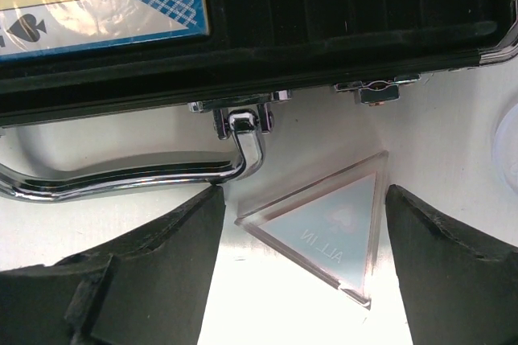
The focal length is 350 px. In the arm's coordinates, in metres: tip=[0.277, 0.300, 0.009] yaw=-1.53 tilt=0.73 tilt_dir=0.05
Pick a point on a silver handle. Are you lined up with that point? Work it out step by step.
Silver handle: at (22, 187)
Spot straight below the gripper: (305, 190)
Offset right in the image ~ -0.114 m
Offset up in the image ~ 0.004 m
Image right, in the arm's axes = (cos(yaw), sin(yaw)) = (cos(-1.53), sin(-1.53)) = (0.041, -0.999)
Image up, in the arm's axes = (-sin(yaw), cos(yaw)) = (0.999, 0.041)
Move = offset right * image right + offset up * image up = -0.114 * (0.041, -0.999) + 0.004 * (0.999, 0.041) = (-0.001, 0.114) m
Target = tip + move = (0.277, 0.300) + (-0.001, 0.114) = (0.276, 0.414) m
Length of the move = sqrt((-0.001)**2 + 0.114**2) = 0.114 m
Lined up (within 0.02 m)? 0.114 >= 0.02, so no
